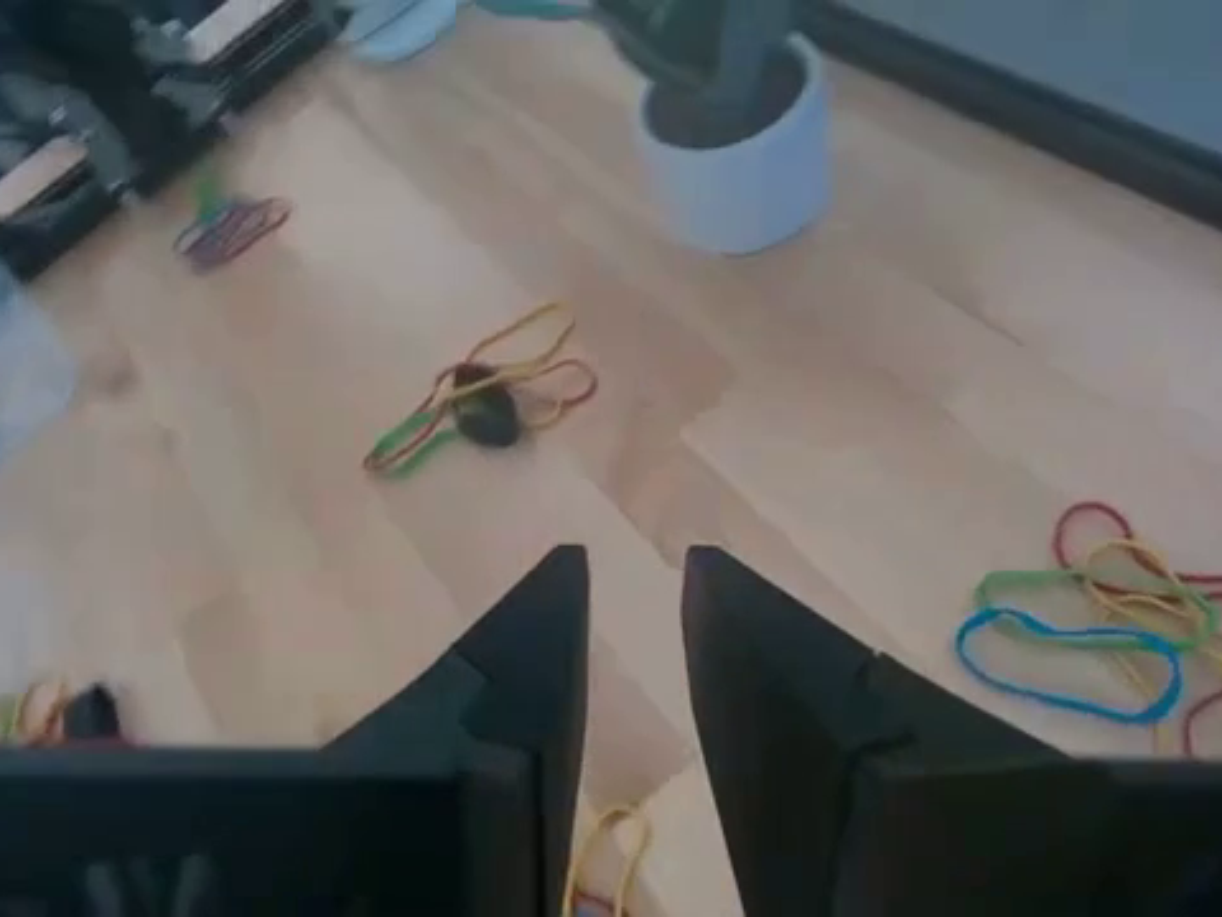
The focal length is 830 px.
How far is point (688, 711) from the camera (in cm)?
35.3
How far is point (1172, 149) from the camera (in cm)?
38.6
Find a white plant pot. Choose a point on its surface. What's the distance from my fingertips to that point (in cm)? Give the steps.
Where the fingertips would meet: pixel (632, 593), depth ≈ 10.9 cm
White plant pot: pixel (742, 192), depth ≈ 42.1 cm
Ahead = object depth − fingertip depth = 42.1 − 10.9 = 31.2 cm
Right of the fingertips ≈ 8.7 cm
Down from the fingertips ≈ -15.1 cm
Straight-line distance = √(ahead² + right² + down²) = √(31.2² + 8.7² + (-15.1)²) = 35.7 cm
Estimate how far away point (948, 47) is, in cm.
46.4
